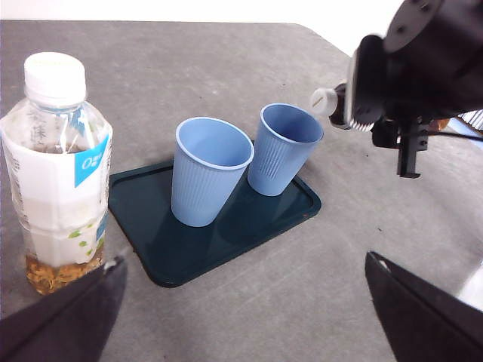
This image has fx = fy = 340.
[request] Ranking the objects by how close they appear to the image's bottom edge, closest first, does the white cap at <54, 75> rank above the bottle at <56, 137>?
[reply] no
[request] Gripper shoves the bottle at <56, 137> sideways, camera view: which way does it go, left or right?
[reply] left
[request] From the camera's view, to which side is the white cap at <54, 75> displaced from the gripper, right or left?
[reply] left
